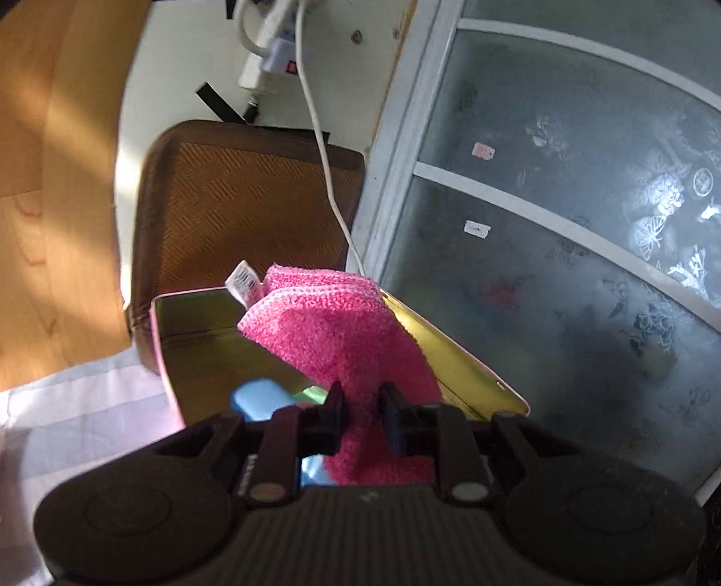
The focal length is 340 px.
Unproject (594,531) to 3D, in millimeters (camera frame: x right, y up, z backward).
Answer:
(43, -43, -40)

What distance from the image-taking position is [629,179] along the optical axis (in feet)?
1.05

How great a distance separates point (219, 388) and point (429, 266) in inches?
14.50

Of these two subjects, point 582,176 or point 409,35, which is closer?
point 582,176

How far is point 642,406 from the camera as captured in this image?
339 millimetres

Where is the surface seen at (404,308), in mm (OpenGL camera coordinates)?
(58, -20, -449)

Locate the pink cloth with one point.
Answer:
[333, 334]

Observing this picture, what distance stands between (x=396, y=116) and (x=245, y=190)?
28.7cm

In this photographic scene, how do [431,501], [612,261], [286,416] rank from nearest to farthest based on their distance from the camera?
1. [431,501]
2. [286,416]
3. [612,261]

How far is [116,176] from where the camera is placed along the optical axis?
0.29 meters

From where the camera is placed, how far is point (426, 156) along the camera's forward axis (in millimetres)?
519

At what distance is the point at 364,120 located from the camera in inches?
20.55

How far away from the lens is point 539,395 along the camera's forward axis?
453mm

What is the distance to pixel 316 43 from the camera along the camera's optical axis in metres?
0.38

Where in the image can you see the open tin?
(195,357)

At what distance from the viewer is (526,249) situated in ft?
1.43

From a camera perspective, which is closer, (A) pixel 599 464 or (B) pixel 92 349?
(A) pixel 599 464

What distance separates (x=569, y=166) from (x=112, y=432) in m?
0.60

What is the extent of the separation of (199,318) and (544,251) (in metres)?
0.45
